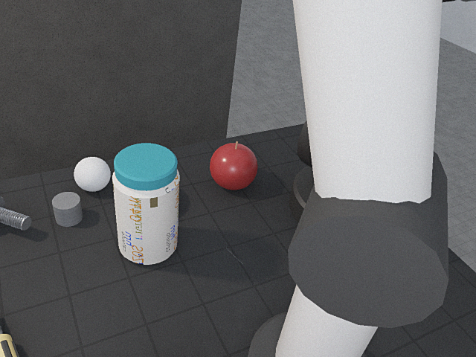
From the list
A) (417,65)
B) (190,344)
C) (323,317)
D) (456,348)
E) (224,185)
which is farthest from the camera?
(224,185)

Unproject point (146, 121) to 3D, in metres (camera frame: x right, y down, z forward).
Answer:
(-0.203, -0.127, 0.953)

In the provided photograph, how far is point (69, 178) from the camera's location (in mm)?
548

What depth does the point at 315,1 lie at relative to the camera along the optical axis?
16.9 centimetres

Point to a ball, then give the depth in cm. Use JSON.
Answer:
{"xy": [92, 174], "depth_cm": 50.7}

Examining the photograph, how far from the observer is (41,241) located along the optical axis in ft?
1.526

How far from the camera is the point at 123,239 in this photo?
435 mm

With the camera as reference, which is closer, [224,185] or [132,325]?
[132,325]

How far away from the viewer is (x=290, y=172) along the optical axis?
611mm

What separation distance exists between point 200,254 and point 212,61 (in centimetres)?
57.1

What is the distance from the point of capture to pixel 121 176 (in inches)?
15.16

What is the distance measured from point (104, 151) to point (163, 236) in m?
0.576

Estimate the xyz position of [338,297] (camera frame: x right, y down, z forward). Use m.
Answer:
(0.055, 0.066, 0.235)

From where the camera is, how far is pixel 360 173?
20.0 cm

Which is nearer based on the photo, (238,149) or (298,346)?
(298,346)

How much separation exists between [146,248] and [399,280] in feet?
0.922

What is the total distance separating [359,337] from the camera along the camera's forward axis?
0.276 m

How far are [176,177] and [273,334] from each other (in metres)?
0.169

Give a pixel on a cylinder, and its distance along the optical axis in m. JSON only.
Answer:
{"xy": [67, 209], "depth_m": 0.470}
